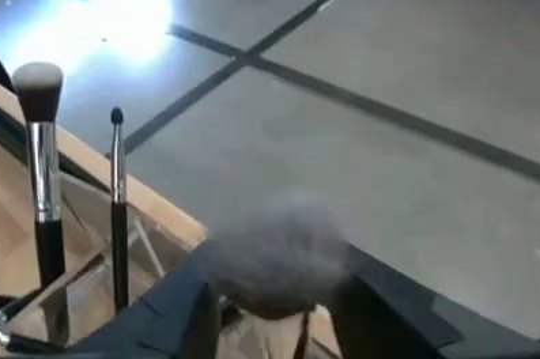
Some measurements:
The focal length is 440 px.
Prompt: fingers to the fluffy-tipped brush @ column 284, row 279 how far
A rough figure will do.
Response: 0.03 m

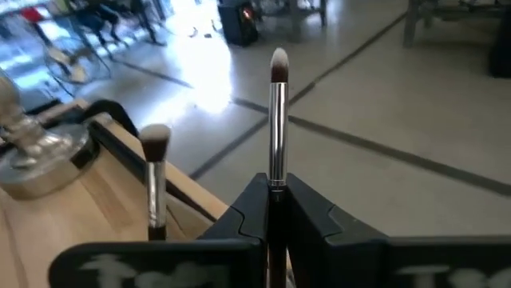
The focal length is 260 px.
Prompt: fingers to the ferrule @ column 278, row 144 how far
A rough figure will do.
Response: 0.02 m

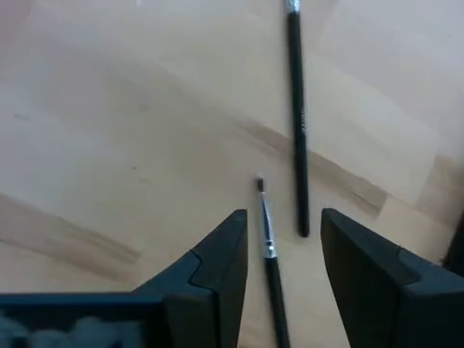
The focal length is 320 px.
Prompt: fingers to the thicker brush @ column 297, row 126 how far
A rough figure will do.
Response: 0.06 m

